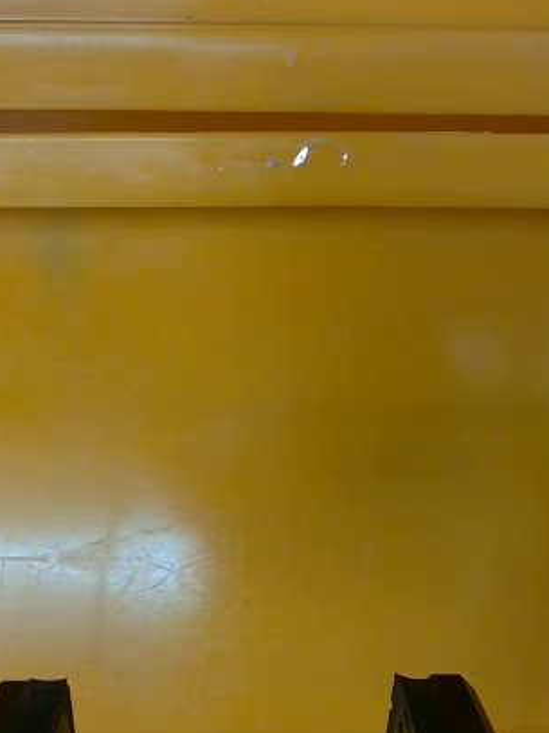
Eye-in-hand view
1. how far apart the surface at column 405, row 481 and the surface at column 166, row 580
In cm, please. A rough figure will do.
9 cm
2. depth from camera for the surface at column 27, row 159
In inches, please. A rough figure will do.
5 in
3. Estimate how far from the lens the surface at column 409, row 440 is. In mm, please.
241 mm
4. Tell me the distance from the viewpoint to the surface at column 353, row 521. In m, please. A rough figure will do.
0.25 m
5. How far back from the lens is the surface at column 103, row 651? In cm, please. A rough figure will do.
27 cm
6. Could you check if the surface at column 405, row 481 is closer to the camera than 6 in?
No
